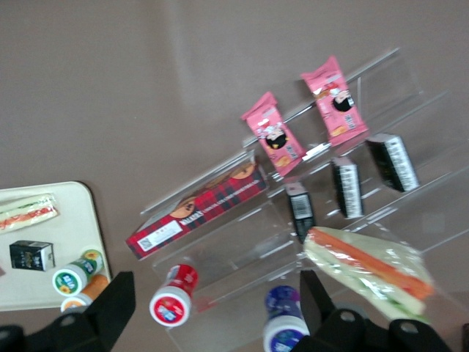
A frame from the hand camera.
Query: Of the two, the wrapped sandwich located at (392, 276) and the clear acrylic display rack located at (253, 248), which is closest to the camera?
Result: The wrapped sandwich
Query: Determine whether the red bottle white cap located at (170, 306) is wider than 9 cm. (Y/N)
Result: N
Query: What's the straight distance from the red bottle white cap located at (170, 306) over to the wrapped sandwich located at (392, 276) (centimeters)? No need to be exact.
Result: 28 cm
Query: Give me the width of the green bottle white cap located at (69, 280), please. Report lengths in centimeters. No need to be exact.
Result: 6 cm
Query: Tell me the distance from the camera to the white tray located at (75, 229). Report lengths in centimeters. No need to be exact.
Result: 57 cm
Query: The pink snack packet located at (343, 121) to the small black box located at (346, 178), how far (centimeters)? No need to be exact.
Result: 11 cm
